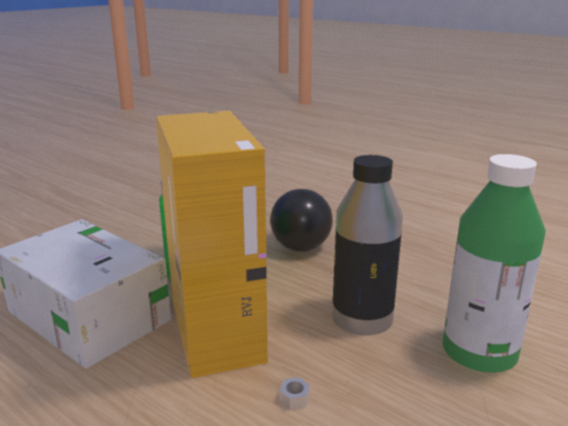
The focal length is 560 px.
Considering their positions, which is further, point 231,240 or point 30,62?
point 30,62

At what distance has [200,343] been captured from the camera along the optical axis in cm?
40.4

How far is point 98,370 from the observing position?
0.424m

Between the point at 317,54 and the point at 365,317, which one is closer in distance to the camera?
the point at 365,317

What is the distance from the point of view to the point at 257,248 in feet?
1.272

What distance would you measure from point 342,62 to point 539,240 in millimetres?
1437

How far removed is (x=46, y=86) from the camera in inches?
54.97

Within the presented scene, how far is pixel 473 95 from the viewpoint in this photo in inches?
51.38

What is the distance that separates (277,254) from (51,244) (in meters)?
0.223

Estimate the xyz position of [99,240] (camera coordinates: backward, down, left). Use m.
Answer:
(-0.486, 0.024, 0.160)

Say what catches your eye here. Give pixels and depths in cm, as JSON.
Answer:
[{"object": "box", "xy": [216, 239], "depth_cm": 37.5}, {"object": "ball", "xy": [301, 219], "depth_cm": 55.9}, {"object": "nut", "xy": [296, 388], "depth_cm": 40.0}, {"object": "bottle", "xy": [494, 269], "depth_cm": 38.8}]

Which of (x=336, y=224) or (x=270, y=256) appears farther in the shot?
(x=270, y=256)

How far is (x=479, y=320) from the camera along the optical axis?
407mm

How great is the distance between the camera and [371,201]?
0.424m

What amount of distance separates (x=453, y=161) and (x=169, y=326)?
1.853 feet

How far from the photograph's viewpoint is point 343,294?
45.8 centimetres

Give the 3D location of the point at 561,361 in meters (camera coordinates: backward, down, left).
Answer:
(-0.433, 0.115, -0.215)
